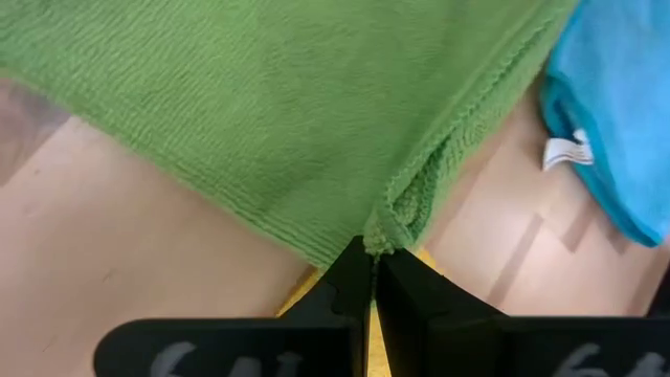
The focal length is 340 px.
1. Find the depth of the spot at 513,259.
17.9 centimetres
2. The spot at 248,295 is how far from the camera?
12.1 centimetres
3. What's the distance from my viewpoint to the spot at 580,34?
16.9 centimetres
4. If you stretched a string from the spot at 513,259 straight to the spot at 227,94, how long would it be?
16.1 centimetres
